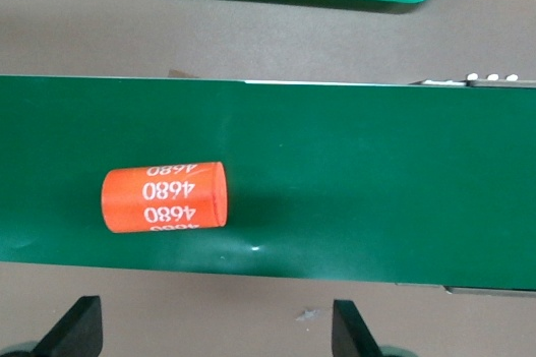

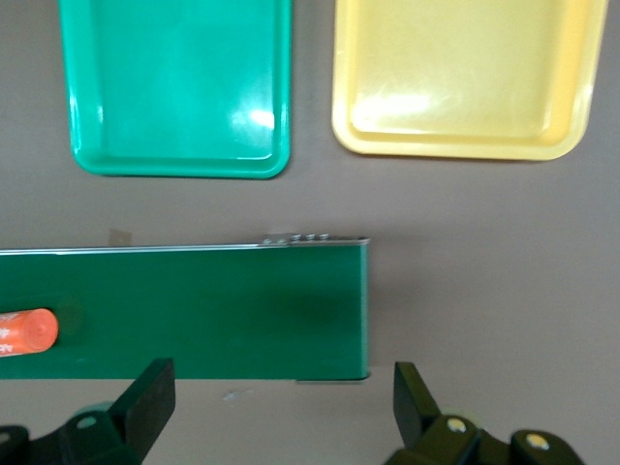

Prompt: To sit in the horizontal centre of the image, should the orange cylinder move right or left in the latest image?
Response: right

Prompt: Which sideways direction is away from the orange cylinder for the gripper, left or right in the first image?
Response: right

